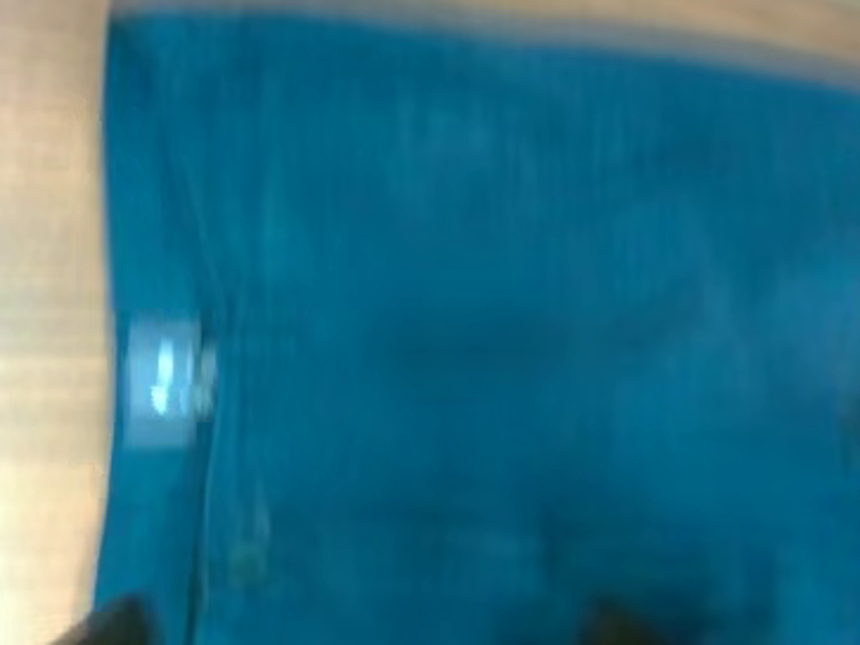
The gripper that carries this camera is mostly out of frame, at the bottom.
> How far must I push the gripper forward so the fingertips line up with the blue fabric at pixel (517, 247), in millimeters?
~305mm.
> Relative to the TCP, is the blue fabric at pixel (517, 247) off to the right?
Yes.
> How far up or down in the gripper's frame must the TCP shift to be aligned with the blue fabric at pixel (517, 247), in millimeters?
Down by 49mm.
